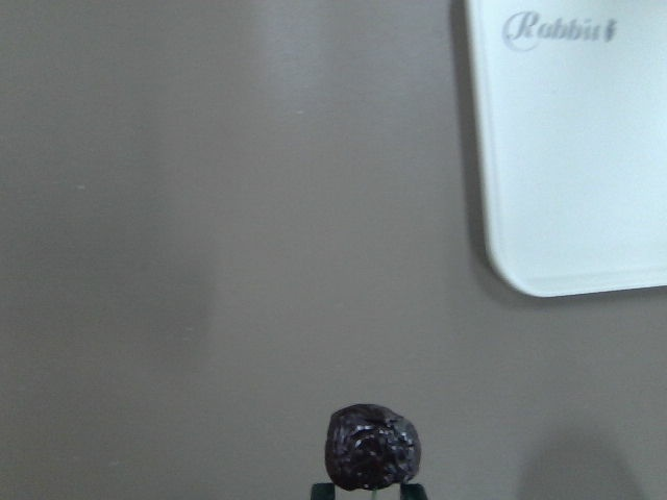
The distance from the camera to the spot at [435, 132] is 269 millimetres.
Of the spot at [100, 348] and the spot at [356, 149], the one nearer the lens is the spot at [100, 348].
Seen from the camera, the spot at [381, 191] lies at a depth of 259 millimetres.
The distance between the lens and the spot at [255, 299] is 240 millimetres.
